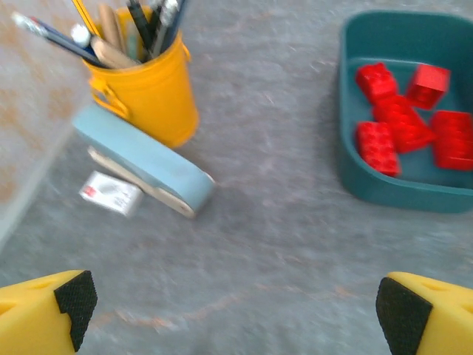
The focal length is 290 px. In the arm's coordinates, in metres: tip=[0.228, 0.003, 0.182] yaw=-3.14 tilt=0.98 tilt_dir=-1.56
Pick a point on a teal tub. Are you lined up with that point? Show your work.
Teal tub: at (403, 40)
Where the gripper would land if lowered vertically: (240, 323)
Gap right in the picture ≈ 0.212 m
Gap up in the picture ≈ 0.320 m
Picture right, in the arm's axes = (cos(yaw), sin(yaw)) = (cos(-3.14), sin(-3.14)) = (-1.000, -0.002)
Picture up, in the arm's axes = (-sin(yaw), cos(yaw)) = (0.002, -1.000)
Move = gap right × picture right + gap up × picture up = 0.212 × (-1.000, -0.002) + 0.320 × (0.002, -1.000) = (-0.211, -0.320) m
New position = tip + move = (0.228, 0.003) + (-0.211, -0.320) = (0.017, -0.317) m
Distance to move = √((-0.211)² + (-0.320)²) = 0.383 m
Lined up (within 0.02 m)? 0.383 ≥ 0.02, so no
